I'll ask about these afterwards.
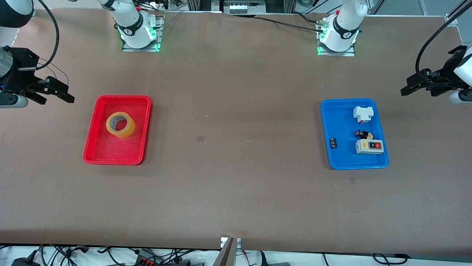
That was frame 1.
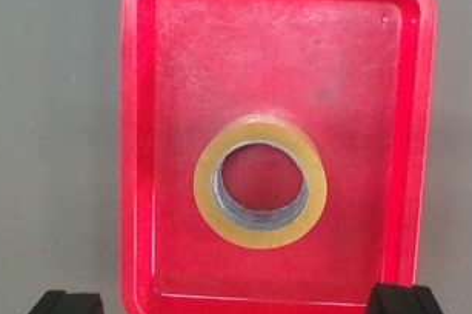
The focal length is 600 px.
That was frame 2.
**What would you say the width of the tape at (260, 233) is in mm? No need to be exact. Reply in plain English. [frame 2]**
My estimate is 112 mm.

